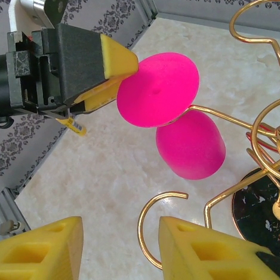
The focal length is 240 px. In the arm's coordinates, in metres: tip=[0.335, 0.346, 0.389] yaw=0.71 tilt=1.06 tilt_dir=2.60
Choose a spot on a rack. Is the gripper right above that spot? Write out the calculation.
Rack: at (277, 143)
Going straight down, the gripper lands at: (230, 261)
Error right in the image: about 0.076 m
Error up in the image: about 0.064 m
Image right, in the arm's axes = (cos(yaw), sin(yaw)) = (cos(0.71), sin(0.71)) = (0.758, 0.652)
Image up, in the arm's axes = (-sin(yaw), cos(yaw)) = (-0.652, 0.758)
Move = error right * image right + error up * image up = 0.076 * (0.758, 0.652) + 0.064 * (-0.652, 0.758) = (0.016, 0.098) m
New position = tip + move = (0.335, 0.346) + (0.016, 0.098) = (0.351, 0.444) m
Distance to move = sqrt(0.016^2 + 0.098^2) = 0.099 m
Lined up (within 0.02 m)? 0.099 >= 0.02, so no
